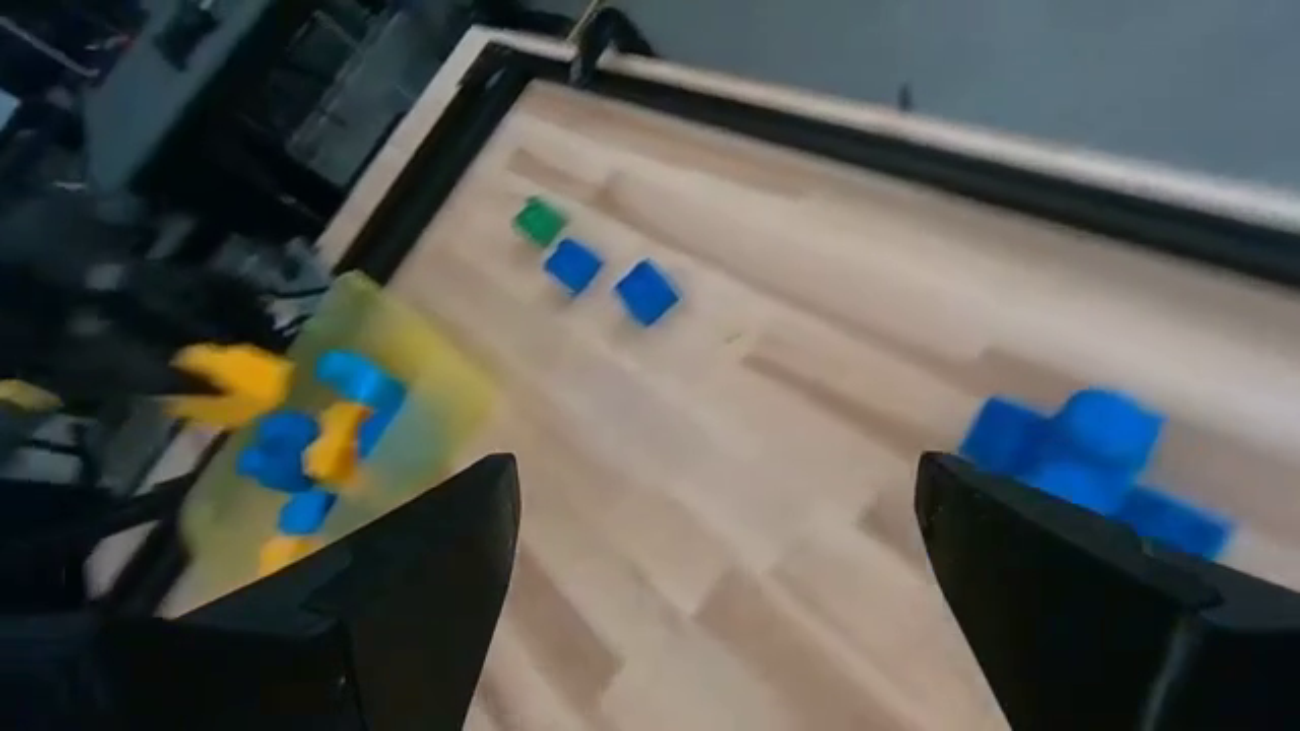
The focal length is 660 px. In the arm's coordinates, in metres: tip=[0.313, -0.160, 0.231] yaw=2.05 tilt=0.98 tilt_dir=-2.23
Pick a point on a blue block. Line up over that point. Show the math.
Blue block: at (646, 293)
Spot straight below the gripper: (978, 633)
Gap right in the picture ≈ -0.158 m
Gap up in the picture ≈ 0.222 m
Picture right, in the arm's axes = (cos(yaw), sin(yaw)) = (cos(2.05), sin(2.05)) = (-0.461, 0.887)
Picture up, in the arm's axes = (-sin(yaw), cos(yaw)) = (-0.887, -0.461)
Move = gap right × picture right + gap up × picture up = -0.158 × (-0.461, 0.887) + 0.222 × (-0.887, -0.461) = (-0.124, -0.242) m
New position = tip + move = (0.313, -0.160) + (-0.124, -0.242) = (0.189, -0.402) m
Length of the move = √((-0.124)² + (-0.242)²) = 0.272 m
Lined up before the move (within 0.02 m)? 0.272 ≥ 0.02, so no
